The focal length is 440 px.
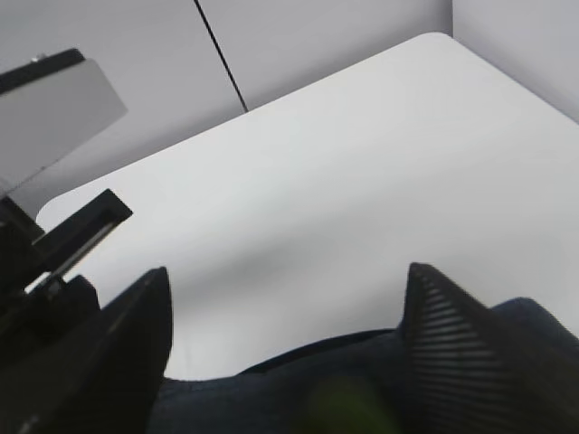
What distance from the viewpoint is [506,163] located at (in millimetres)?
450

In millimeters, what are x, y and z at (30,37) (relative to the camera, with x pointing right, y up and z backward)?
(-299, 186, -511)

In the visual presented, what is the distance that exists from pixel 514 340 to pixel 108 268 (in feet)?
1.666

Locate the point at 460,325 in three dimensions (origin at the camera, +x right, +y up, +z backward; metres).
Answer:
(0.033, -0.024, -0.088)

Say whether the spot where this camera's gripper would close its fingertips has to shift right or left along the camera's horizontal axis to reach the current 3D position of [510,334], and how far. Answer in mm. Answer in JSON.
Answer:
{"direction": "right", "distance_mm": 42}

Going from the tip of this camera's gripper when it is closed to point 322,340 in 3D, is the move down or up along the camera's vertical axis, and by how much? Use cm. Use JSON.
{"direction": "down", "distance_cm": 9.0}

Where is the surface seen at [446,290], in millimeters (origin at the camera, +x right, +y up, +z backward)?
(34, -20, -99)

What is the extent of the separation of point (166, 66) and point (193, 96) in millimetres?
56

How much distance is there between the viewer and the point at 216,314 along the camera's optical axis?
430 millimetres

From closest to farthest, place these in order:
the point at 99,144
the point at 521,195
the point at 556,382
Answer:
the point at 556,382
the point at 521,195
the point at 99,144

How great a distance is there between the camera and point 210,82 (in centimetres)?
61.0

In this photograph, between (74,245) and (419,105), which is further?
(419,105)

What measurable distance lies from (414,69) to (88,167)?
483 millimetres

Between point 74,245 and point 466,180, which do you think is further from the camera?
point 466,180

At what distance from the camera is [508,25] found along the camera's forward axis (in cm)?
51.2

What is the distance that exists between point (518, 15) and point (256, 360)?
45.1 cm

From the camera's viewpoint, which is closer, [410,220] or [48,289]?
[48,289]

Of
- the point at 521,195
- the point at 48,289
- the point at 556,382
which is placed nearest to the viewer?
the point at 556,382

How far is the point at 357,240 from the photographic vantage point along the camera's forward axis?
43.9 cm

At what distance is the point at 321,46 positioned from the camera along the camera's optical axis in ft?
2.054

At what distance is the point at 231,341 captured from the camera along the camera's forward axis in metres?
0.406

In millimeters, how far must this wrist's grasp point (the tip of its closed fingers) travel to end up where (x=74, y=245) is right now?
150

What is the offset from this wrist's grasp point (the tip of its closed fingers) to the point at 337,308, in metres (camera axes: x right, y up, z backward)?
(0.042, -0.071, -0.275)

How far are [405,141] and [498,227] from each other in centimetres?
15.4

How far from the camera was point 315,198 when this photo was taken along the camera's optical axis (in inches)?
19.51

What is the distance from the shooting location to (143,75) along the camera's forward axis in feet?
1.897

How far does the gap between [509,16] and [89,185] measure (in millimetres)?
587
